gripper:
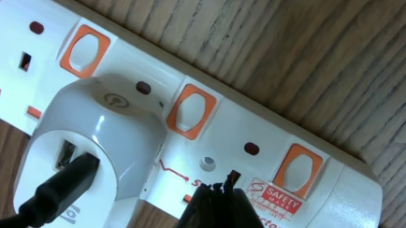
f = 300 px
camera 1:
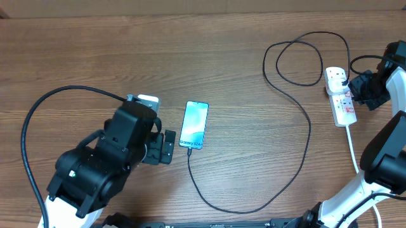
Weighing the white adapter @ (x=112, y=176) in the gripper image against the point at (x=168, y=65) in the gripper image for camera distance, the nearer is the white adapter @ (x=112, y=176) in the gripper image.
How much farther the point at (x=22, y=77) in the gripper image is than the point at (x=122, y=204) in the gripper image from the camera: three centimetres.
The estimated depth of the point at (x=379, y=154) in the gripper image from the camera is fifteen centimetres.
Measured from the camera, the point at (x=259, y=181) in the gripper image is fourteen centimetres away.
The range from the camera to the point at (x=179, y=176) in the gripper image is fourteen centimetres.
